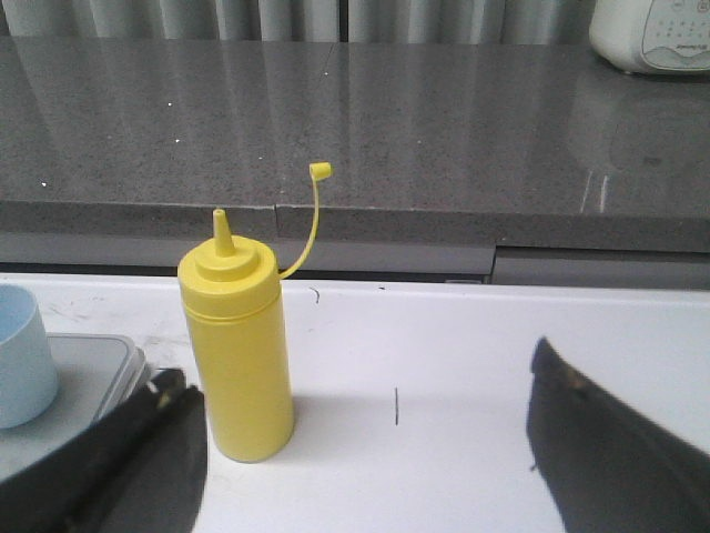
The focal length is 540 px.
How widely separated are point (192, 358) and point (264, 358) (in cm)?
16.9

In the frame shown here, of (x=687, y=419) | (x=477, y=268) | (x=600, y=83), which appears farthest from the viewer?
(x=600, y=83)

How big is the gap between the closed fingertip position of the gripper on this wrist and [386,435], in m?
0.333

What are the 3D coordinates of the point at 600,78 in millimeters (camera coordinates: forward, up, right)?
(864, 275, 391)

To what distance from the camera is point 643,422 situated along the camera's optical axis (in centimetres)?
8.6

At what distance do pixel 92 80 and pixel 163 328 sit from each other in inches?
20.00

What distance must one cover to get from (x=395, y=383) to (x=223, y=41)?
81.1 centimetres

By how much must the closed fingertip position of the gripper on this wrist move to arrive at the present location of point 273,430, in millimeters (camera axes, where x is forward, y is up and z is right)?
(285, -97, -60)

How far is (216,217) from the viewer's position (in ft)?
1.055

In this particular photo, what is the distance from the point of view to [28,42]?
1.019m

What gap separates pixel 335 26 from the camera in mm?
1021

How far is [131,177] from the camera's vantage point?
58.7 cm

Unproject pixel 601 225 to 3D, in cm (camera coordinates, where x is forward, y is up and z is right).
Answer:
(53.1, 2.7, 24.2)

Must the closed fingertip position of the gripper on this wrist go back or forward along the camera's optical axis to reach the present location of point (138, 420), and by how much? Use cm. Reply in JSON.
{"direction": "back", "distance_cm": 2.8}

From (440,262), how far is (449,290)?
3.1 centimetres

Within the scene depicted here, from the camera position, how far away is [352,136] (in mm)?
678

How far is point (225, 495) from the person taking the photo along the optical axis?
388 millimetres

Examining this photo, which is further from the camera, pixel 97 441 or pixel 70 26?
pixel 70 26

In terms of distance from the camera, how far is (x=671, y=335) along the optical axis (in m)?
0.522

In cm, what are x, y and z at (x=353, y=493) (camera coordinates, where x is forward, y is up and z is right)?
(39.1, -17.0, 0.1)

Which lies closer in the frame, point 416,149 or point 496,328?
point 496,328

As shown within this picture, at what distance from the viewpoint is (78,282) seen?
0.589 meters

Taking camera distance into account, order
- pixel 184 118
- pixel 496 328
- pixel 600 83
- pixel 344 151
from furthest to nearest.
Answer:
pixel 600 83, pixel 184 118, pixel 344 151, pixel 496 328

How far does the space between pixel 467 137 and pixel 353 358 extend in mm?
331

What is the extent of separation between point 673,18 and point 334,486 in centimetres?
80.0

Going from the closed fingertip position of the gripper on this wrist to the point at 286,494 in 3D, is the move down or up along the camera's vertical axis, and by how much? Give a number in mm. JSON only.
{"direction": "down", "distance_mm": 138}

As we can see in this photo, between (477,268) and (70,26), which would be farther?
(70,26)
